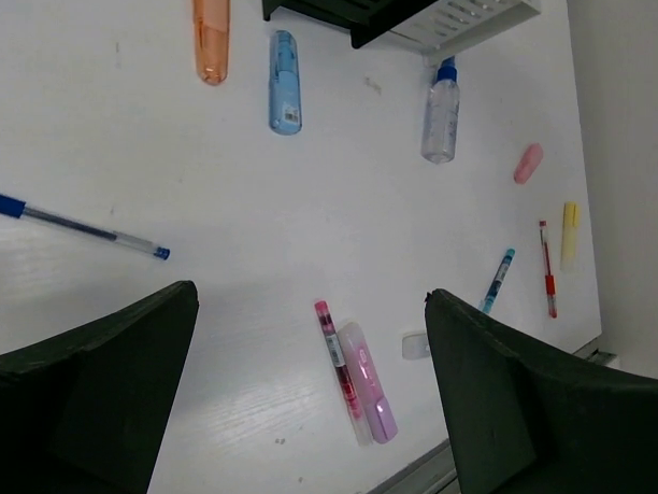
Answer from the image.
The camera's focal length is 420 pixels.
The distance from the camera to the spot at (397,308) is 42.7cm.
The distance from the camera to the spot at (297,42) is 36.5cm.
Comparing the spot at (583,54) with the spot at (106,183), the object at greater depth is the spot at (583,54).
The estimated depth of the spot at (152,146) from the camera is 28.1cm.
